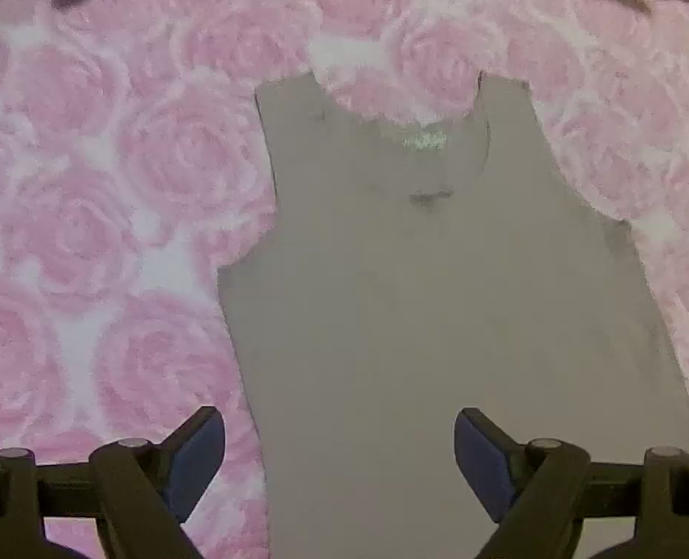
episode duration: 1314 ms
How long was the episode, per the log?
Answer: The episode lasted 1314 ms.
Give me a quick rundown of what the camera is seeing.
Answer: A sleeveless grey-brown top is laid out on a fabric surface with a pink rose print. Two dark gripper fingers with bluish pads come in from the bottom edge. The top's lower end runs out of frame.
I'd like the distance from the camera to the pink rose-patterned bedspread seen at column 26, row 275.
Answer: about 0.350 m
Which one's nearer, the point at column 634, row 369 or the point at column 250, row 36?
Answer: the point at column 634, row 369
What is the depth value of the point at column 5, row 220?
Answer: about 0.362 m
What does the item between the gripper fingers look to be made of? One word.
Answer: Fabric
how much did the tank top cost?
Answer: I can't tell its price from the photo.
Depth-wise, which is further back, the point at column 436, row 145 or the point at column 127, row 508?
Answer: the point at column 436, row 145
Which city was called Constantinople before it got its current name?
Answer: Istanbul
